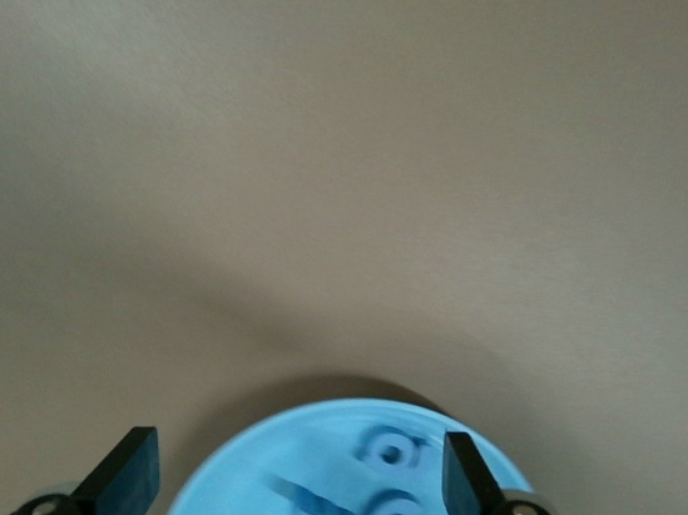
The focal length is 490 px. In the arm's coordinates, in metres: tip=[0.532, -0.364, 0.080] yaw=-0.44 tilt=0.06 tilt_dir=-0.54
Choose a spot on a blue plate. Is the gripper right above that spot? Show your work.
Blue plate: pixel (330, 484)
Where the gripper would land: (302, 376)
Error right in the picture ~ 0.013 m
Error up in the picture ~ -0.057 m
Picture right, in the arm's axes = (cos(yaw), sin(yaw)) = (cos(-0.44), sin(-0.44)) = (0.905, -0.426)
Picture up, in the arm's axes = (-sin(yaw), cos(yaw)) = (0.426, 0.905)
Move = error right * picture right + error up * picture up = 0.013 * (0.905, -0.426) + (-0.057) * (0.426, 0.905) = (-0.013, -0.057) m
Goal = tip + move = (0.532, -0.364) + (-0.013, -0.057) = (0.519, -0.421) m
Distance to move = sqrt((-0.013)**2 + (-0.057)**2) = 0.058 m
Lined up (within 0.02 m)? 0.058 >= 0.02, so no
